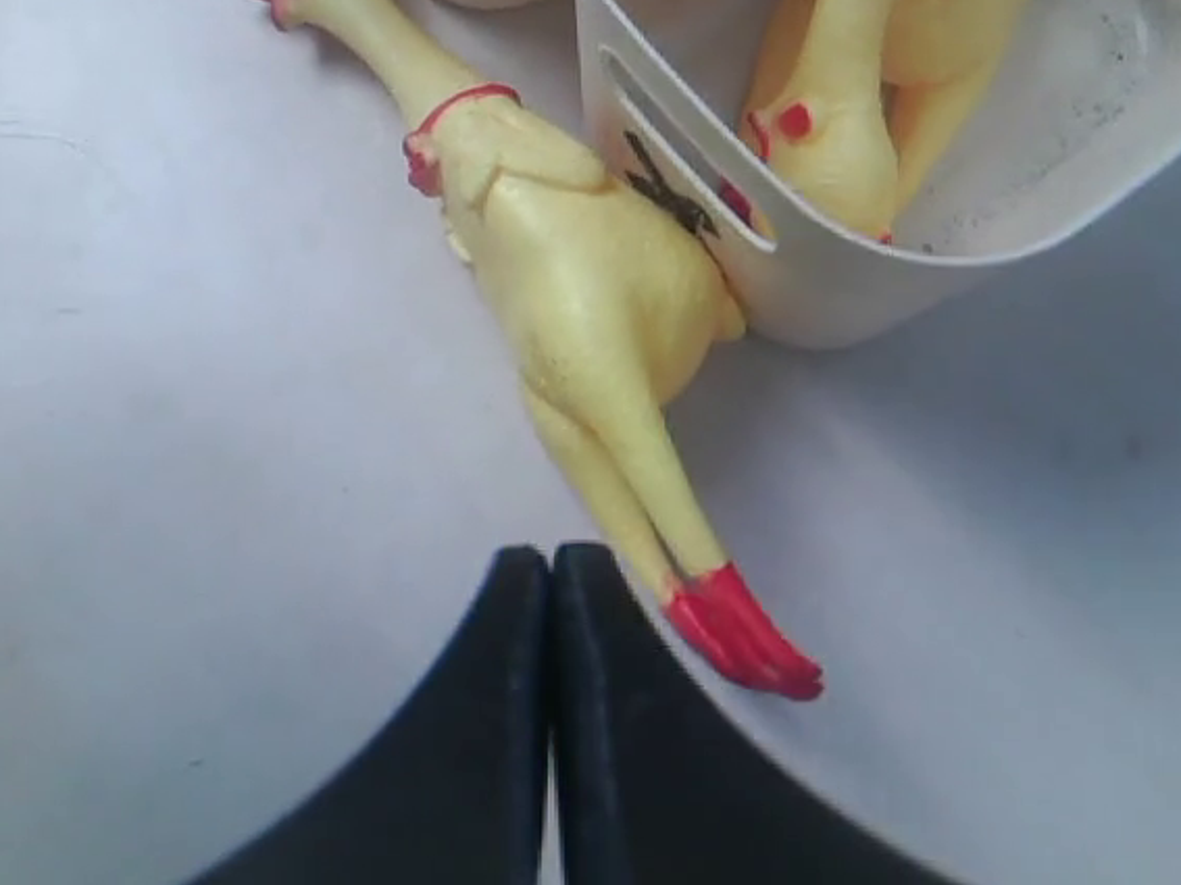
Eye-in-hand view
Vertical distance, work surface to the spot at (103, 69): 0.000 m.
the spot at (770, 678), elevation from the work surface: 0.079 m.
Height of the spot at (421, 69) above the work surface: 0.051 m.
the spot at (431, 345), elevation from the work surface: 0.000 m.
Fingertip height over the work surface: 0.262 m.
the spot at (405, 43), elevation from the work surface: 0.045 m.
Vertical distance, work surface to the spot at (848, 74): 0.082 m.
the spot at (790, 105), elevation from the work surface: 0.068 m.
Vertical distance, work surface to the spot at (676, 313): 0.071 m.
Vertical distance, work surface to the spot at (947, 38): 0.064 m.
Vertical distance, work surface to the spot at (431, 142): 0.065 m.
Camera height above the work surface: 0.386 m.
